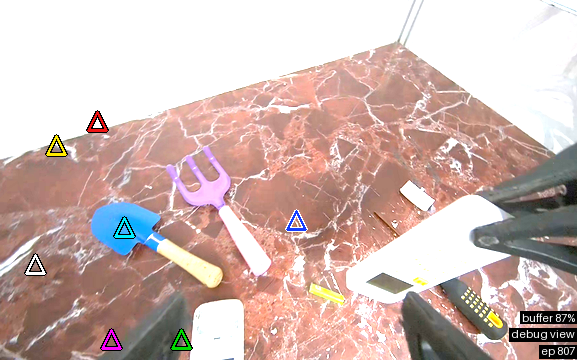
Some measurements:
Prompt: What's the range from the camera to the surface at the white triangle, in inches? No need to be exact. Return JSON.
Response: {"result_in": 12}

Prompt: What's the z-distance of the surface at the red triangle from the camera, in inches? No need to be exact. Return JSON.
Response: {"result_in": 17}

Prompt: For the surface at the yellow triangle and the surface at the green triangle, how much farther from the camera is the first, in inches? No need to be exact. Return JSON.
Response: {"result_in": 12}

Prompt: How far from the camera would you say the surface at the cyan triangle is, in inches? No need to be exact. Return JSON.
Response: {"result_in": 12}

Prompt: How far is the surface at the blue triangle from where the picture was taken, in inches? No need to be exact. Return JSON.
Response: {"result_in": 13}

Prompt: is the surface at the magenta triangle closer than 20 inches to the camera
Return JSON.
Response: {"result": true}

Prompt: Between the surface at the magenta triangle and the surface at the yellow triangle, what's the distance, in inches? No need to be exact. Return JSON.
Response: {"result_in": 13}

